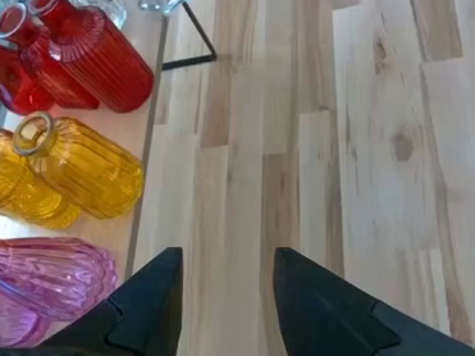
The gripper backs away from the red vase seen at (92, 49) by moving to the right.
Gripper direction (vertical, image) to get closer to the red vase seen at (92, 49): up.
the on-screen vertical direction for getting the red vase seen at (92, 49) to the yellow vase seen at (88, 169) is down
